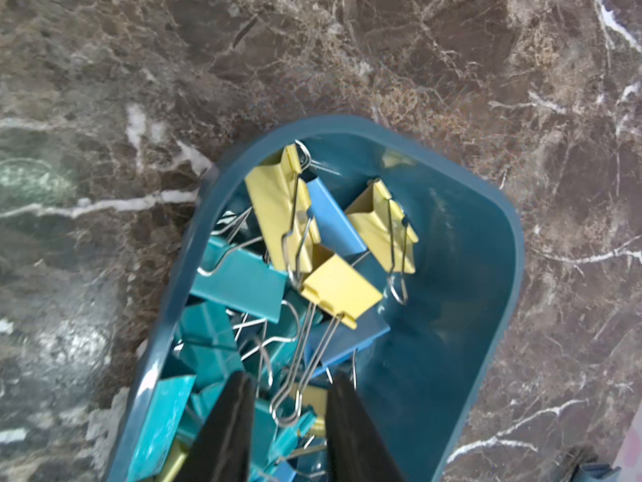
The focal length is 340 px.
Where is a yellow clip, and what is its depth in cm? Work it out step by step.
Pixel: (373, 213)
Opposite edges: (362, 193), (414, 272)
Apparent size = sqrt((414 - 362)^2 + (272 - 193)^2) = 95 px
Real size: about 5.3 cm
Distance = focal length * real size / apparent size = 340 * 5.3 / 95 = 19.0 cm
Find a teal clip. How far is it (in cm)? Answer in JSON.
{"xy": [237, 281], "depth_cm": 15.6}
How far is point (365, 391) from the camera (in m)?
0.219
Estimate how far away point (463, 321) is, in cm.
17.7
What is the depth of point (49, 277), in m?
0.148
